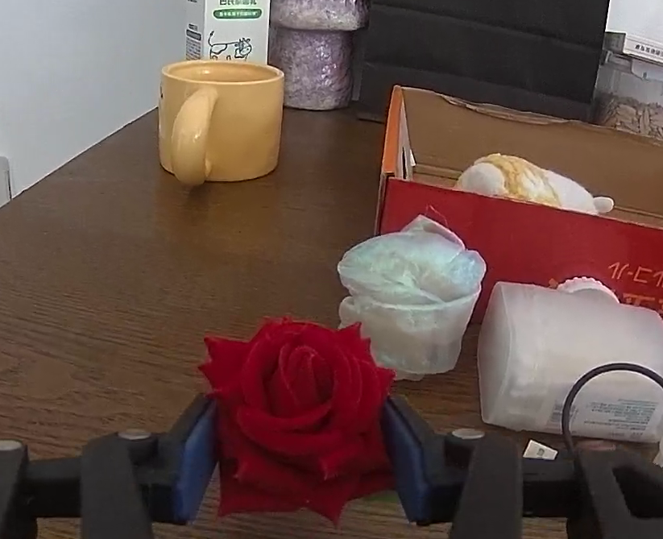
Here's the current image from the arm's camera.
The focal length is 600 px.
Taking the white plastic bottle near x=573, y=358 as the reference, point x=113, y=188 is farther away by twenty centimetres.
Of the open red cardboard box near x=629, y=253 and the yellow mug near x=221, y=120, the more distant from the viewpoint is the yellow mug.
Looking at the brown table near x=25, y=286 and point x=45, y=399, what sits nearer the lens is point x=45, y=399.
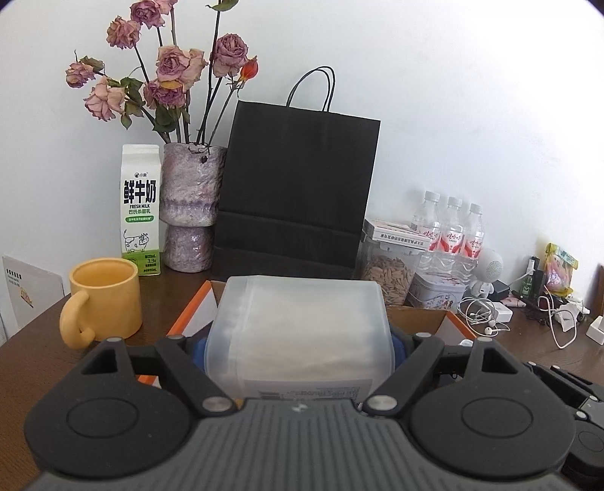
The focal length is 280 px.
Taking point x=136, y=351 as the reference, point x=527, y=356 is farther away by twenty-seven centimetres.
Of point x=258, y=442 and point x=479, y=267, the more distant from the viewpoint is point x=479, y=267.
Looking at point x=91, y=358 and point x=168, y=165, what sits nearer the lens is point x=91, y=358.
